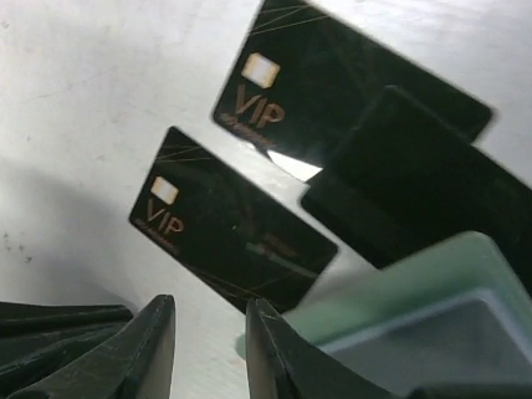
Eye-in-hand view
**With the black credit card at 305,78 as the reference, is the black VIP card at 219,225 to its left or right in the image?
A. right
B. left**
B. left

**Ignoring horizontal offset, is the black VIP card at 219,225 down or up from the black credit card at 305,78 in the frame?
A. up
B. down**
B. down

